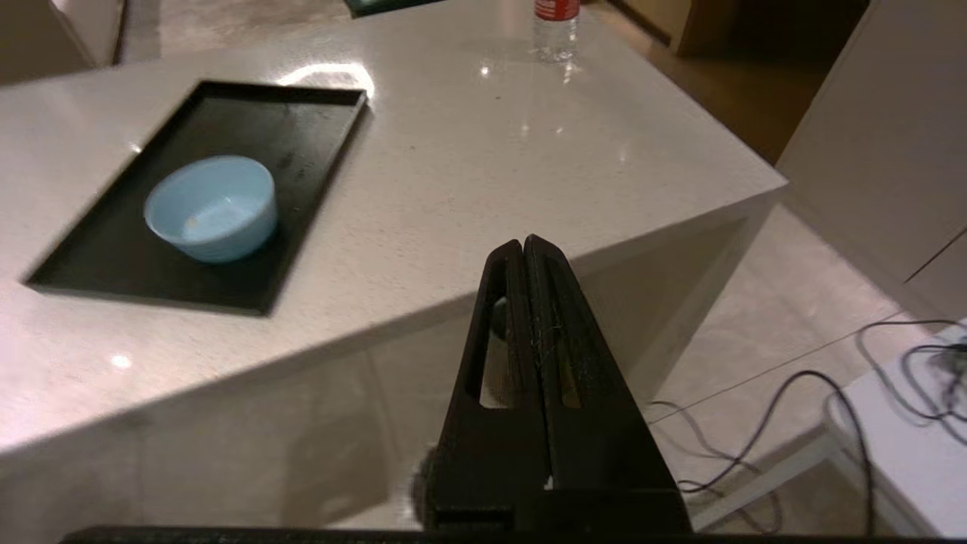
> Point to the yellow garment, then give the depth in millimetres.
This photo doesn't show any yellow garment.
> Find the tray and give the pixel.
<301, 143>
